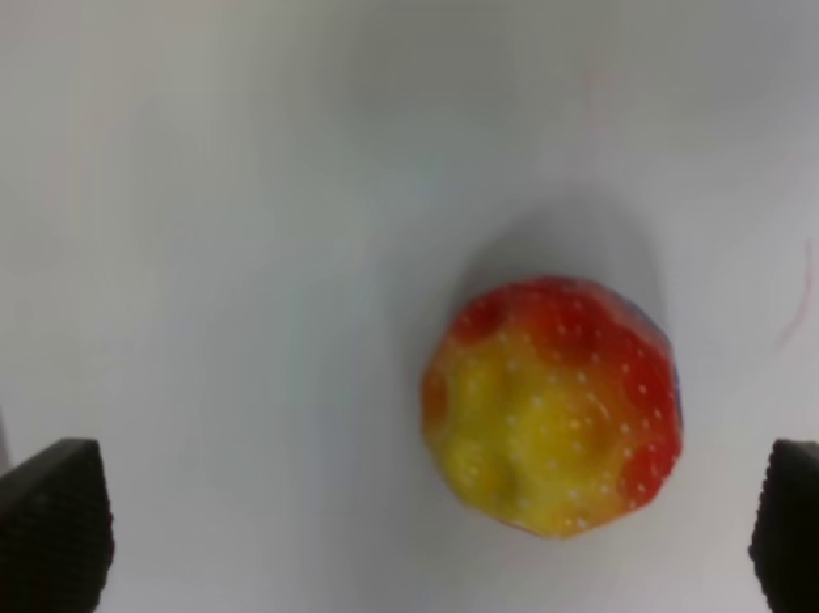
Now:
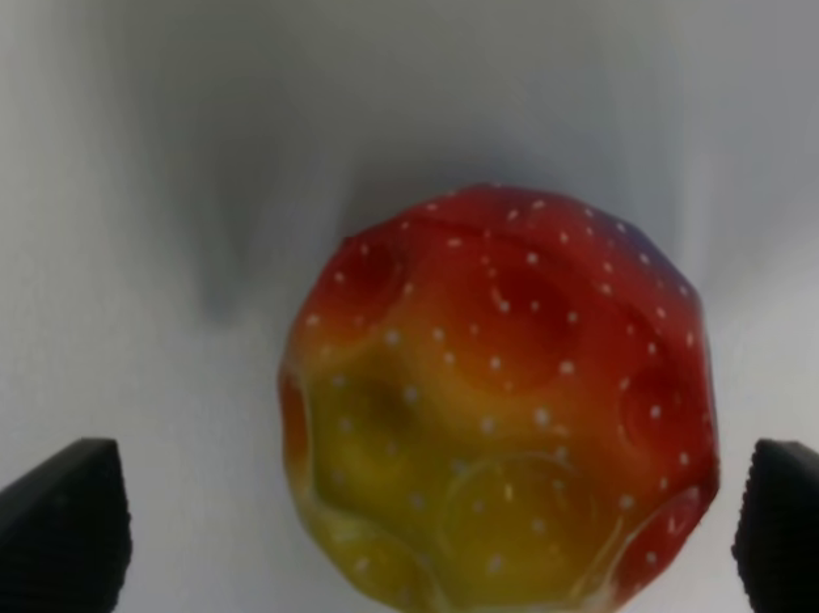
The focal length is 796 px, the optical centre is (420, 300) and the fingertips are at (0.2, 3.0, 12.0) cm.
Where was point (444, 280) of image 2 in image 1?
[529, 312]
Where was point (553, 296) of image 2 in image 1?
[588, 323]
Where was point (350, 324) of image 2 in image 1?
[474, 337]
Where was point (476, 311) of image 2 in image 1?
[547, 328]
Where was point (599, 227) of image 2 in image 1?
[613, 296]
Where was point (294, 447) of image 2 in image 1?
[433, 414]
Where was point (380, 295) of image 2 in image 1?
[493, 322]
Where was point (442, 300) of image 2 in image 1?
[528, 322]
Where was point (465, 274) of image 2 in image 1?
[541, 310]
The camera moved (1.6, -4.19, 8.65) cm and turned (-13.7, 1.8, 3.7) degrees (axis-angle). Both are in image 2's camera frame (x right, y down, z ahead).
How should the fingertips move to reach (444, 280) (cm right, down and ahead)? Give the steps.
In image 1: (529, 312)
Lens distortion: small
Without the rotation = (529, 312) rotated by (13.7, -1.8, -3.7) degrees = (500, 113)
Disparity in y = 113 - 280 = -167 px
Pixels from centre = 113 - 300 = -187 px
Depth = (focal length * move down - pixels from centre * move ahead) / disparity = (796 * (-4.19) - (-187) * 8.65) / (-167) = (-3335.24 - (-1617.55)) / (-167) = -1717.69 / (-167) = 10.3 cm
Right of the camera = (x - centre x) * depth / focal length = (444 - 420) * 10.3 / 796 = 0.3 cm
Down from the camera = (y - centre y) * depth / focal length = (280 - 300) * 10.3 / 796 = -0.3 cm
Offset = (right, down, depth) - fingertips = (0.3, -0.3, 10.3) - (0.2, 3.0, 12.0) = (0.1, -3.3, -1.7) cm
Would closing now pinch that exact spot? no
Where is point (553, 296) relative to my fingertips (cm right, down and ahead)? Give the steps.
In image 1: (588, 323)
Lens distortion: small
Without the rotation = (588, 323) rotated by (13.7, -1.8, -3.7) degrees = (560, 120)
Disparity in y = 120 - 296 = -176 px
Pixels from centre = 120 - 300 = -180 px
Depth = (focal length * move down - pixels from centre * move ahead) / disparity = (796 * (-4.19) - (-180) * 8.65) / (-176) = (-3335.24 - (-1557)) / (-176) = -1778.24 / (-176) = 10.1 cm
Right of the camera = (x - centre x) * depth / focal length = (553 - 420) * 10.1 / 796 = 1.7 cm
Down from the camera = (y - centre y) * depth / focal length = (296 - 300) * 10.1 / 796 = -0.1 cm
Offset = (right, down, depth) - fingertips = (1.7, -0.1, 10.1) - (0.2, 3.0, 12.0) = (1.5, -3.1, -1.9) cm
Would closing now pinch that exact spot? no
